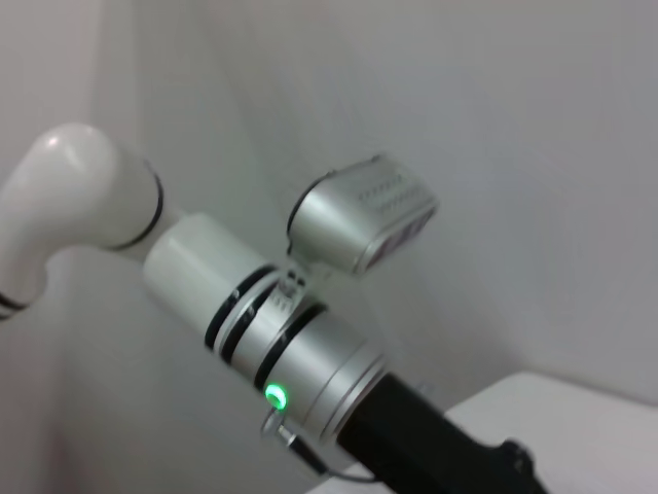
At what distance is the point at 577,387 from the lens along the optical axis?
2.186 feet

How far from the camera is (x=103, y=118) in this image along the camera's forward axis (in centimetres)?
92.6

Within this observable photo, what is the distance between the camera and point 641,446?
53.7 centimetres

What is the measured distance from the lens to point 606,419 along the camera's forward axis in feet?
1.956

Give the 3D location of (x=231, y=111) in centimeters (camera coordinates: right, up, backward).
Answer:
(-15.1, 19.9, -90.7)

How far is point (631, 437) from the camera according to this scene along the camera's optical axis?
55.3 cm

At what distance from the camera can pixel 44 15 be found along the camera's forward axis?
0.884 metres

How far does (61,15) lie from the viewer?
88.1 centimetres

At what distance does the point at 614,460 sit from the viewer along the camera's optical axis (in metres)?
0.529

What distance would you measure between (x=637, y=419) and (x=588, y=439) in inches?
1.97

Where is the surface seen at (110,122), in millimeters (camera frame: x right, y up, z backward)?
(-333, 185, -927)

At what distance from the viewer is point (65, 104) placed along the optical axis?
92.3 centimetres

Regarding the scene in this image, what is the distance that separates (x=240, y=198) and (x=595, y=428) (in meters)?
0.587

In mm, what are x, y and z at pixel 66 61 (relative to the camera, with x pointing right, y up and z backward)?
(-387, 269, -903)
